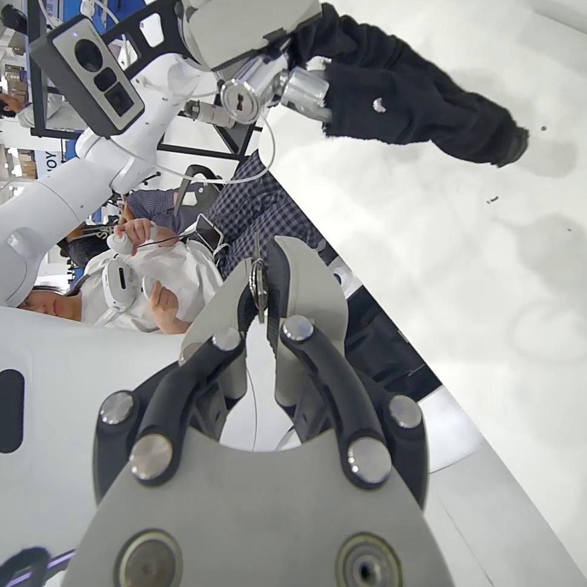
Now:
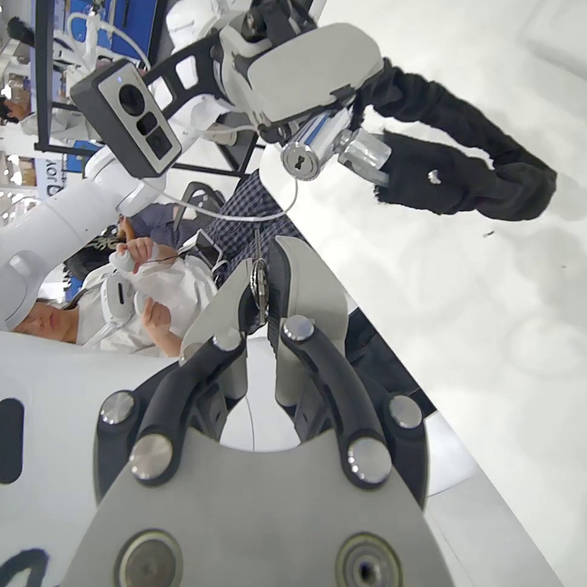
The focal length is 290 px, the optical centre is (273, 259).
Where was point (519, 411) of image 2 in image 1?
[523, 379]
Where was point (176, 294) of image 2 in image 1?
[178, 277]
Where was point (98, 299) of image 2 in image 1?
[100, 285]
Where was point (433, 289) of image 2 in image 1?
[435, 261]
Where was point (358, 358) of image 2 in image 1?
[361, 339]
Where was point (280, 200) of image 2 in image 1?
[279, 178]
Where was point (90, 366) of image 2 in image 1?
[91, 340]
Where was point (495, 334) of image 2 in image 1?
[498, 303]
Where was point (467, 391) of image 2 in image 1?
[470, 362]
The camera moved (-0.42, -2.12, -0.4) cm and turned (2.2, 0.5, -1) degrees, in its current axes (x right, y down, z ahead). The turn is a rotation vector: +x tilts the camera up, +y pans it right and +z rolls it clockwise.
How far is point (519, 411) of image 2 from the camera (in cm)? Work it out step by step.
In image 1: (523, 379)
Lens distortion: too large to triangulate
Estimated depth ≈ 30.8 cm
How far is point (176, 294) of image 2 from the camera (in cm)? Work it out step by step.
In image 1: (178, 277)
Lens distortion: small
Without the rotation = (178, 277) rotated by (-2.2, -0.5, 1) degrees = (174, 287)
Parallax in y = 287 − 294 = -7 px, too small to triangulate
Estimated depth ≈ 90.8 cm
